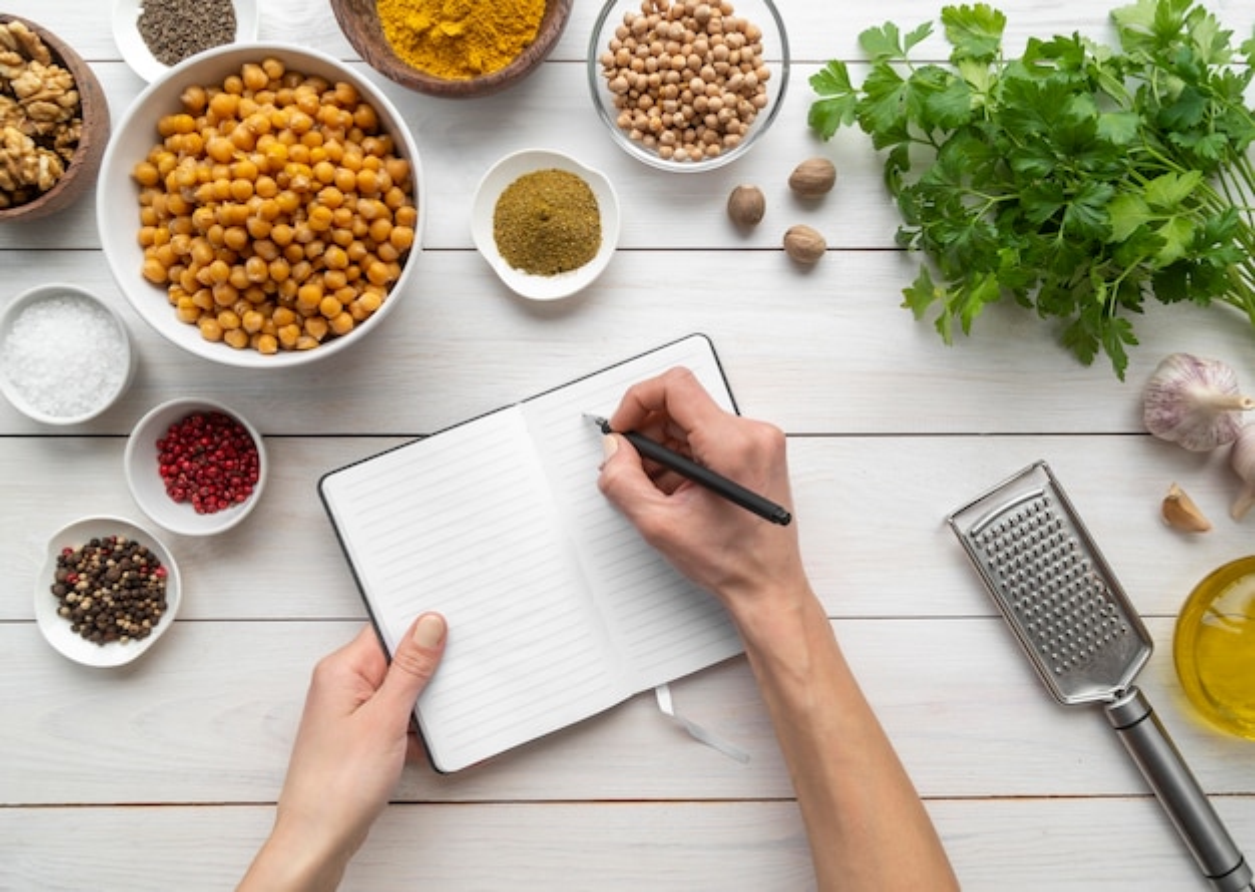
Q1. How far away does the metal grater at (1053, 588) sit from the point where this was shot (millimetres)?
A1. 785 millimetres or so.

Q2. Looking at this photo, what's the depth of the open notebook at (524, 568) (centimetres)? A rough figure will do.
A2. Roughly 78 centimetres.

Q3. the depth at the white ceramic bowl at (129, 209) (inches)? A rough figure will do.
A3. 28 inches from the camera.

